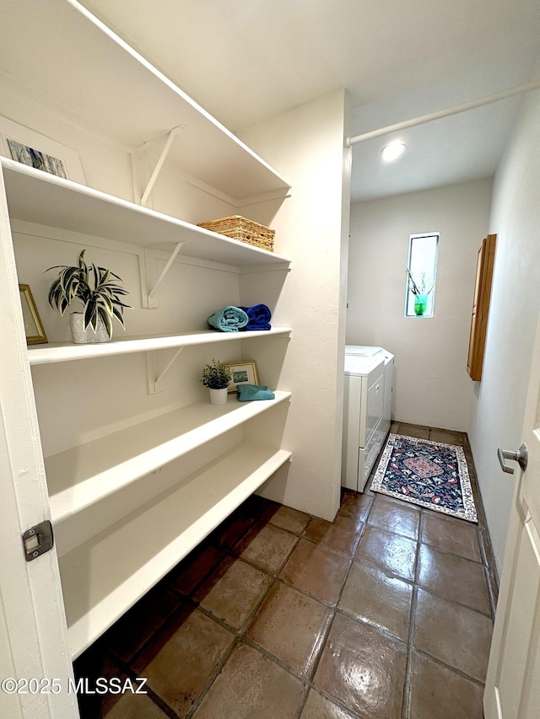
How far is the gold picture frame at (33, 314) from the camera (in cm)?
92.1
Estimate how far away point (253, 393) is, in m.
1.702
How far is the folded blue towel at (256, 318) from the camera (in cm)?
166.6
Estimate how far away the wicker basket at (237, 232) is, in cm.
137.3
